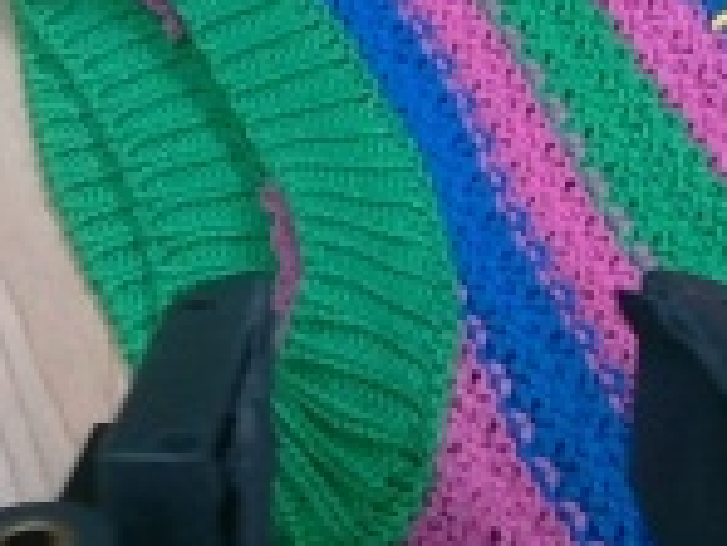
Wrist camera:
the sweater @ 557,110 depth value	15.7 centimeters.
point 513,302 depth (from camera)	14.3 centimeters.
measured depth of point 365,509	11.5 centimeters.
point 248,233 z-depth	14.8 centimeters.
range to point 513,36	16.2 centimeters.
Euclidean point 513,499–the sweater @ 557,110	6.1 centimeters.
